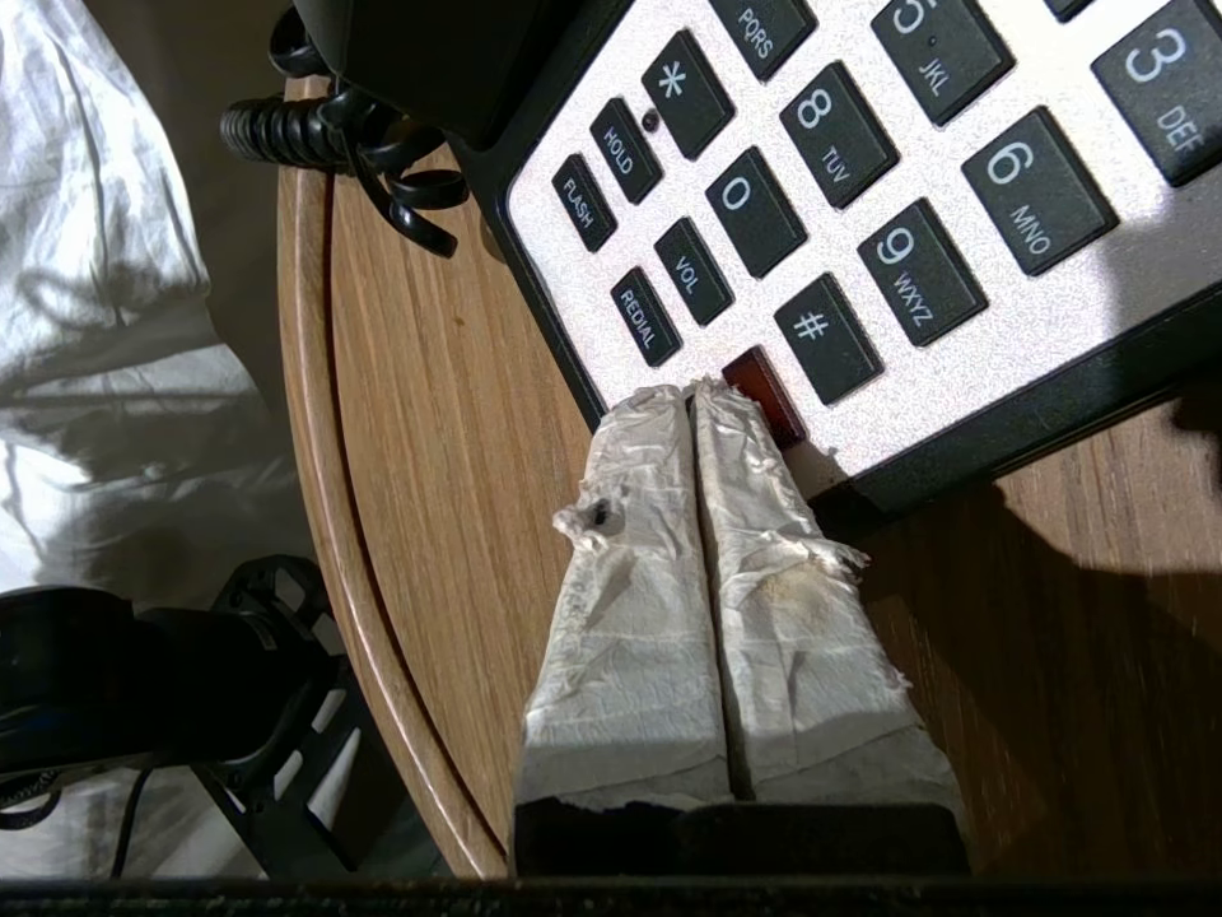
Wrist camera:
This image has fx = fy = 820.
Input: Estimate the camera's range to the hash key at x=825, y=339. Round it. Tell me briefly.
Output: The distance between the lens and the hash key at x=825, y=339 is 11 cm.
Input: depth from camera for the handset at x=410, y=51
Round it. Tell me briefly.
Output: The distance between the lens and the handset at x=410, y=51 is 13 cm.
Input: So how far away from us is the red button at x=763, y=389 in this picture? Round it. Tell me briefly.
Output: The camera is separated from the red button at x=763, y=389 by 12 cm.
